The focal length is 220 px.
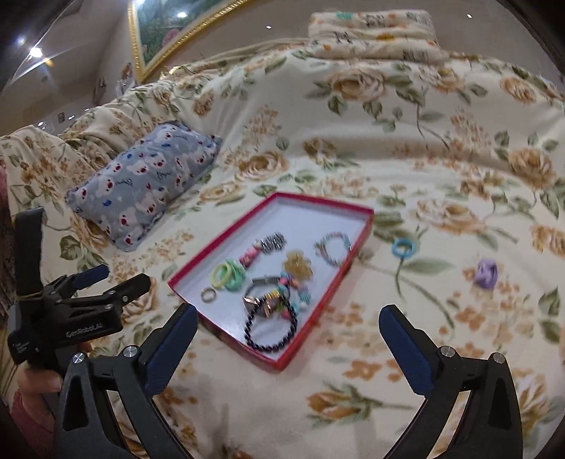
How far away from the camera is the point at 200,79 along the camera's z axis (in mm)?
716

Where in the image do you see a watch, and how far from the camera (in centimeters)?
(261,300), 22.9 centimeters

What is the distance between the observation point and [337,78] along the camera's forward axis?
466mm

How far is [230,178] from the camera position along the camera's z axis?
655mm

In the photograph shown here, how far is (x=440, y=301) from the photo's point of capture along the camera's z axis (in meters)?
0.196

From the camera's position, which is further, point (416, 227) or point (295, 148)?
point (295, 148)

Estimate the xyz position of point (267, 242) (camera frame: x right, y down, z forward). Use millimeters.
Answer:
(-31, -1, 347)

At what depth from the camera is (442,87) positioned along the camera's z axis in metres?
0.349

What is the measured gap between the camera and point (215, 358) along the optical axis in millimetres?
200

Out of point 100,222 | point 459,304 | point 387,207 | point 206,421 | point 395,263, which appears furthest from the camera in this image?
point 100,222

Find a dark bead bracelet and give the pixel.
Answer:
[269,328]

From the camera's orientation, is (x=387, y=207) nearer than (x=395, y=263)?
No

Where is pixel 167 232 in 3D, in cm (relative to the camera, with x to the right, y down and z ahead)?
(-31.3, -2.6, 51.0)

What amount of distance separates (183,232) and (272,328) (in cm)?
36.4

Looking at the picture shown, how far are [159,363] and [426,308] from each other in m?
0.242

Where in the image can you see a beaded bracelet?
[334,247]

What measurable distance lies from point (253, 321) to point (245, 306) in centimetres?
1.9

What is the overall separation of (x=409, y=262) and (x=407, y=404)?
187 mm

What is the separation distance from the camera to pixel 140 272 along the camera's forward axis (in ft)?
1.279

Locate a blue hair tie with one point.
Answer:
(403, 247)

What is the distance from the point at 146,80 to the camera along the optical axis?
0.994 m
